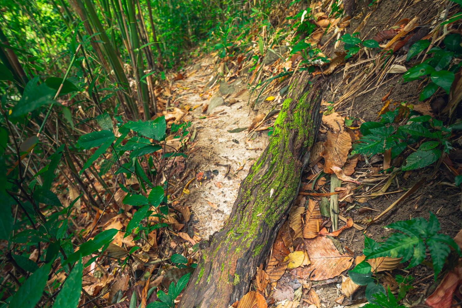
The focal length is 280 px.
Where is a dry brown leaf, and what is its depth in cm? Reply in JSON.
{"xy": [323, 260], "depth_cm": 90.9}
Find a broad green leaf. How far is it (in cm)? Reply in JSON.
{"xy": [92, 245], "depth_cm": 63.5}
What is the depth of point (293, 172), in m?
1.088
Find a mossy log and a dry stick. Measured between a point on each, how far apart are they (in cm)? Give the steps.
Mossy log: at (258, 205), depth ≈ 102.2 cm
Dry stick: at (400, 199), depth ≈ 90.2 cm
Gap across the image ≈ 44.7 cm
Depth gap = 102.2 - 90.2 = 12.0 cm
Straight-line distance = sqrt(gap across the image^2 + depth gap^2) = sqrt(44.7^2 + 12.0^2) = 46.3 cm
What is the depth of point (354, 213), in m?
0.981
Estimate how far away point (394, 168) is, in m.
0.971
